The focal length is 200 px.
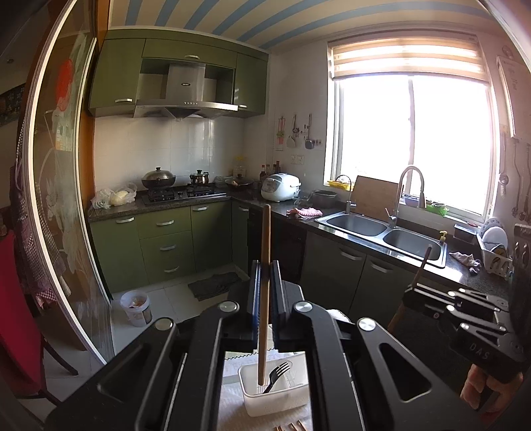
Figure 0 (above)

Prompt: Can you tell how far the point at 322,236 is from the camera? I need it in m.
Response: 1.10 m

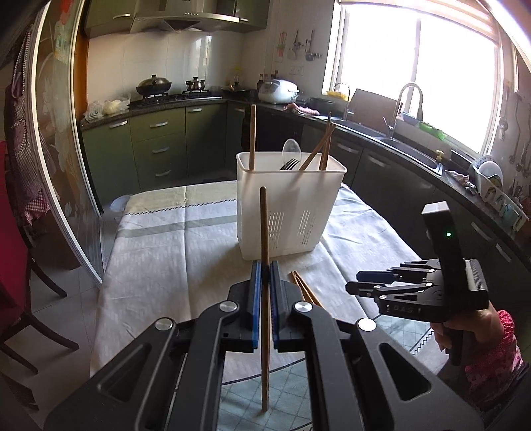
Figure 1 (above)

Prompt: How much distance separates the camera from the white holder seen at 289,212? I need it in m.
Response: 0.27 m

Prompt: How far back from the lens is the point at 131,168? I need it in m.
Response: 1.38 m

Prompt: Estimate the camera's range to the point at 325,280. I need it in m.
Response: 0.30 m

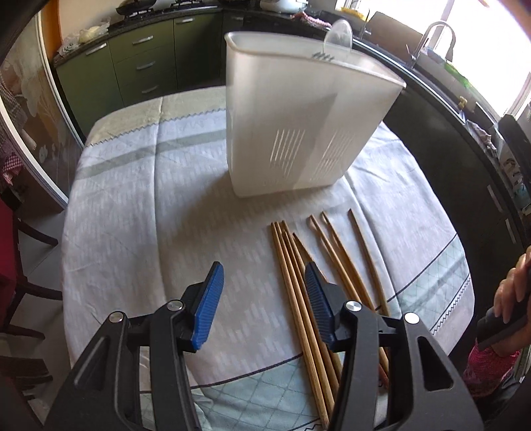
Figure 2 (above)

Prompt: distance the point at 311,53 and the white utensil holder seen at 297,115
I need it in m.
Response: 0.07 m

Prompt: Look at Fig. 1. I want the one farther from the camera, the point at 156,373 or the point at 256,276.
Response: the point at 256,276

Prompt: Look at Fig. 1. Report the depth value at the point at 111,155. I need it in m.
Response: 1.20 m

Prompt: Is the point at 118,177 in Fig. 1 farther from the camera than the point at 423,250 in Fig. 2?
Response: yes

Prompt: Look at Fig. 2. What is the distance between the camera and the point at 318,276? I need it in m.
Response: 0.10 m

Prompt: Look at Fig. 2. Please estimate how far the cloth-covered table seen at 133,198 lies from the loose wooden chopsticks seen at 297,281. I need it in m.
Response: 0.21 m

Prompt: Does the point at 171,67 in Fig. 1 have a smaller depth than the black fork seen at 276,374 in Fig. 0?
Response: no

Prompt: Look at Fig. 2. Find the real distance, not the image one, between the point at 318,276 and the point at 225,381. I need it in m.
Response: 0.14 m

